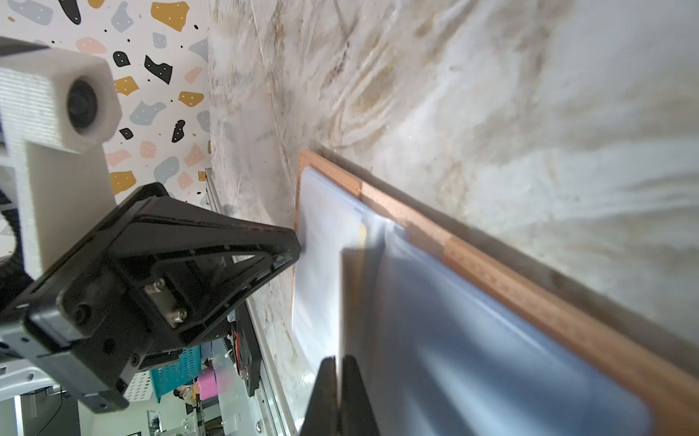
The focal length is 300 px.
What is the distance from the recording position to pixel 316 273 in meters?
0.16

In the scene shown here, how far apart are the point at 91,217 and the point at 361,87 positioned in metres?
0.14

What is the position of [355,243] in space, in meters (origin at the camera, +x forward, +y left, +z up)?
(0.125, -0.002, -0.009)

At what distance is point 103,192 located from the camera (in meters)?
0.14

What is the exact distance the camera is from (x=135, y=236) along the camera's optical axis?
131 mm

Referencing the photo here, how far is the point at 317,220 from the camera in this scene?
150 millimetres

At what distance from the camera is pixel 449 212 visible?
8.7 cm

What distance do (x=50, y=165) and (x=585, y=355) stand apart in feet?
0.57

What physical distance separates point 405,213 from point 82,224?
145 millimetres

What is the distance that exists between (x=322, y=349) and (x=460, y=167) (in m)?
0.12

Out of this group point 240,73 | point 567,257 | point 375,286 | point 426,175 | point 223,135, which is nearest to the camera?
point 567,257

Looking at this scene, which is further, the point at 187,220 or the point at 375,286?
the point at 187,220

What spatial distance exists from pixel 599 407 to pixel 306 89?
15.6 cm

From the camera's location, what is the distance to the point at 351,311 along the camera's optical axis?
13.4 cm

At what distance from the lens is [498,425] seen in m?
0.08

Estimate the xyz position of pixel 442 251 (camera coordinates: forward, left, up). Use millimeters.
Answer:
(88, -27, -9)

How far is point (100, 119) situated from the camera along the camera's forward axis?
116mm

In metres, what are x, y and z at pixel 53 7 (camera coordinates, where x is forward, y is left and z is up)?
(0.393, 0.416, 0.276)

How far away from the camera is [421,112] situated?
0.09m

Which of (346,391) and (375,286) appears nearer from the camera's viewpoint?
(346,391)

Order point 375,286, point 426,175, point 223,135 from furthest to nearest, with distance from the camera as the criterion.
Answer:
1. point 223,135
2. point 375,286
3. point 426,175

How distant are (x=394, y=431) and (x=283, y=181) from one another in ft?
0.48

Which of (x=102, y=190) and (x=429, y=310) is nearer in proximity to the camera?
(x=429, y=310)
